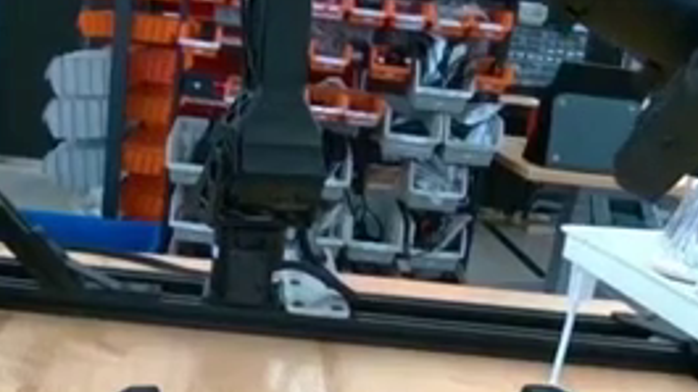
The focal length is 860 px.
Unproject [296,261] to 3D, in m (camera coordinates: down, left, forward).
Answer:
(0.055, 0.046, 0.702)

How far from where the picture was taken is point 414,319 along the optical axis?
0.689 meters

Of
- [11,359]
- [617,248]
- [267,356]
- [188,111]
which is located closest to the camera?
[617,248]

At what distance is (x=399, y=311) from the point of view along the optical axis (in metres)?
0.722

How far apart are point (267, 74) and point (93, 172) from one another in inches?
92.21

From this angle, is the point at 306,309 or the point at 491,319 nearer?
the point at 306,309

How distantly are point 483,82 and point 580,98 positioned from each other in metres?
0.246

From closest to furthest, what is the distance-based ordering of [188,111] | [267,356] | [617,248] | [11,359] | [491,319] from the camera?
[617,248] < [11,359] < [267,356] < [491,319] < [188,111]

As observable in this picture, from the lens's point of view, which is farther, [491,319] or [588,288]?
[491,319]

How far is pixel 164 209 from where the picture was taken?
9.034 feet

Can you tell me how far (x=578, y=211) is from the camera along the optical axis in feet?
8.434

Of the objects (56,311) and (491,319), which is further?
(491,319)

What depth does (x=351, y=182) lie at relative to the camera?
234.8cm

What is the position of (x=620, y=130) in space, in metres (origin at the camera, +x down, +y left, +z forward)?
(-0.161, -0.679, 2.280)

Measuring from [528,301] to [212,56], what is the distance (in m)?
1.659

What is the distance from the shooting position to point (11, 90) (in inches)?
180.39

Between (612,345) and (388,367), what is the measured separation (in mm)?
196

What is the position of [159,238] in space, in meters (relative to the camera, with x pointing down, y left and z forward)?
(0.125, 0.563, 2.463)

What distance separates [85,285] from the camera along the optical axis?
0.648 m

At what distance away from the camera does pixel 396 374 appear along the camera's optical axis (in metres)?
0.626

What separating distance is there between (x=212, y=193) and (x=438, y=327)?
0.207 m

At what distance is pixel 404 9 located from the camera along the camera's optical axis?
228.7 centimetres

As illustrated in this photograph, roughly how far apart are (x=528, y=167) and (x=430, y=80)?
1.109 ft
